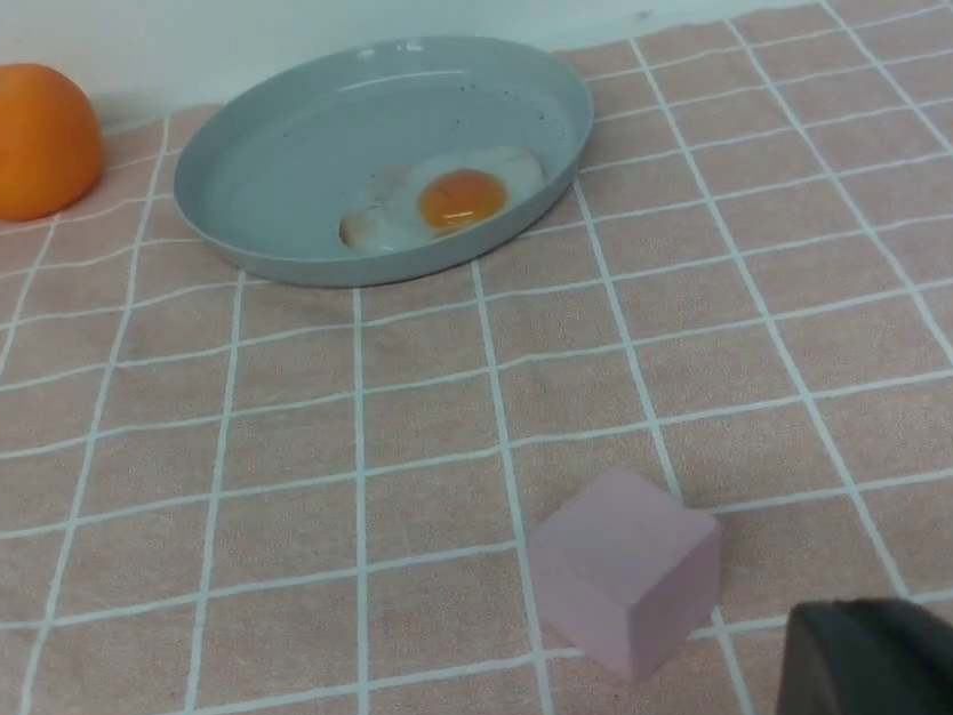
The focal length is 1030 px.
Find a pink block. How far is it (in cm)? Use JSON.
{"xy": [621, 549], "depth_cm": 25.0}
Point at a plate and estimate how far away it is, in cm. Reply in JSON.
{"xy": [398, 101], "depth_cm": 51.8}
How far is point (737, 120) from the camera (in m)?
0.456
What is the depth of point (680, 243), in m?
0.398
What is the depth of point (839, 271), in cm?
37.0
